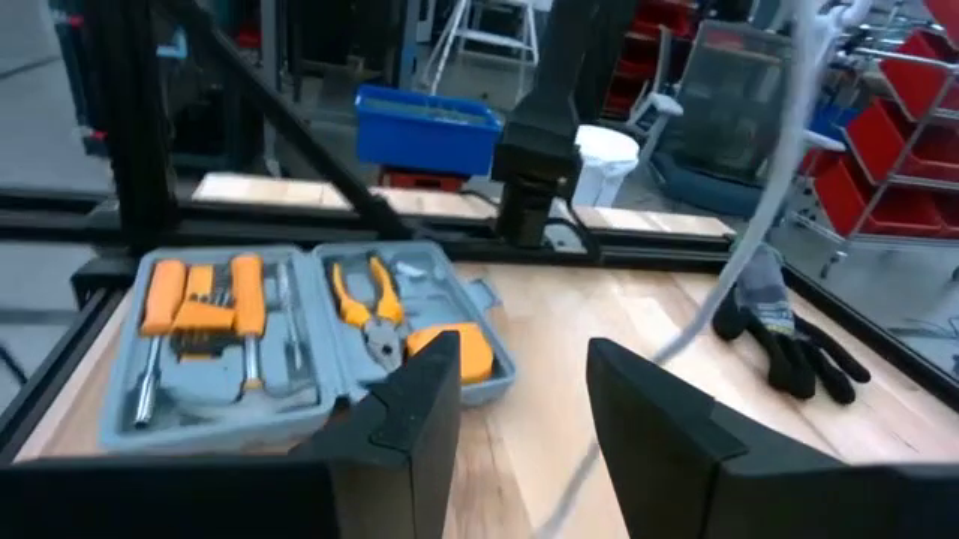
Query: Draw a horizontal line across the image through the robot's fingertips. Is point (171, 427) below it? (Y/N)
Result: Y
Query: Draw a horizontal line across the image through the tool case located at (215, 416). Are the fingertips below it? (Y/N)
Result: N
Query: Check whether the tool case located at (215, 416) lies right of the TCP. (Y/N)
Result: N
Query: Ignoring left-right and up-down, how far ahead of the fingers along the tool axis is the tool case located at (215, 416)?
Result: 13.2 centimeters
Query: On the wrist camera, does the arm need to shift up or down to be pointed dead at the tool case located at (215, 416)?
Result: Down
